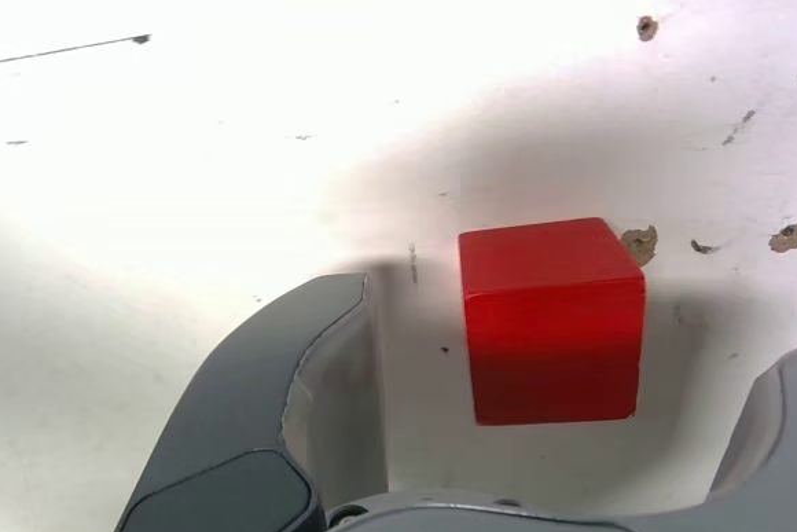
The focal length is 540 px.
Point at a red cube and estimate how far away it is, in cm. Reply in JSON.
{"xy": [553, 320], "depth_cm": 12.3}
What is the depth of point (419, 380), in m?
0.18
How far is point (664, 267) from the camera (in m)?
0.15
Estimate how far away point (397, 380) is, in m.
0.19
